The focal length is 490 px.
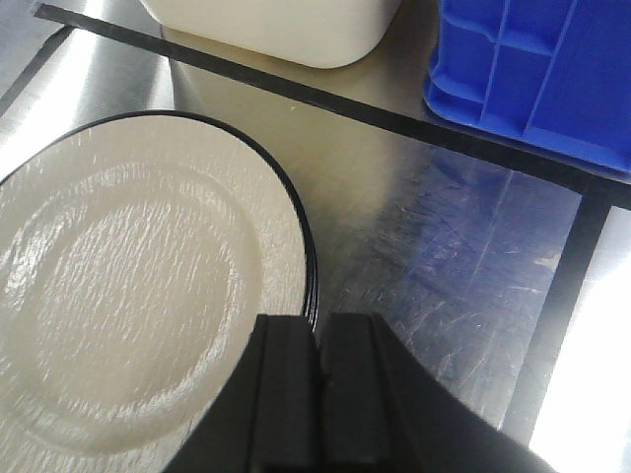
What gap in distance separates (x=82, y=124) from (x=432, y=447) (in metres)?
0.413

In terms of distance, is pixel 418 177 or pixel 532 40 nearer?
pixel 532 40

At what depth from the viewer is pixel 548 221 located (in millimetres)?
313

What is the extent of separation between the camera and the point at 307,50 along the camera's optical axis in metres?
0.365

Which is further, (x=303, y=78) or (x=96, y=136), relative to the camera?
(x=303, y=78)

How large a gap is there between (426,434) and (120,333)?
25.0cm

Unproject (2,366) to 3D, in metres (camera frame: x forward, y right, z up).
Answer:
(0.277, -0.177, -0.083)

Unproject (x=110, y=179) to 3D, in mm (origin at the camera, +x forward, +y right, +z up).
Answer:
(315, -132, 26)

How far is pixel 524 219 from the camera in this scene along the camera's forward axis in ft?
1.038

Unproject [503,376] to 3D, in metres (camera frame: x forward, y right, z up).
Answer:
(0.279, 0.106, -0.089)

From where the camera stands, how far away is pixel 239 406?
82mm

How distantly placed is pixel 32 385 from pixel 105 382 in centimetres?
4.2

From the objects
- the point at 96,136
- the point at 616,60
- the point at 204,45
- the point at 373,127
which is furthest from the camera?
the point at 204,45

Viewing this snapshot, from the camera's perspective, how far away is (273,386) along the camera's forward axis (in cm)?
8.6

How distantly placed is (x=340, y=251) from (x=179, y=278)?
0.338ft

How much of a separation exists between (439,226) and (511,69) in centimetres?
10.4

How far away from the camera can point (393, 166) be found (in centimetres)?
34.6

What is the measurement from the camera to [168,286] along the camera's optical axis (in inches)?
11.51

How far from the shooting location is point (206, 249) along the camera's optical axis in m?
0.293

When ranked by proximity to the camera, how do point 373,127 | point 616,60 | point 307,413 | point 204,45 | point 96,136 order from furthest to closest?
point 204,45 > point 373,127 > point 96,136 > point 616,60 > point 307,413

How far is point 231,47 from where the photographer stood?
0.413 metres

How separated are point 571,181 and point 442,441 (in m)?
0.297

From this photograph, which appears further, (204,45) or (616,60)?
(204,45)
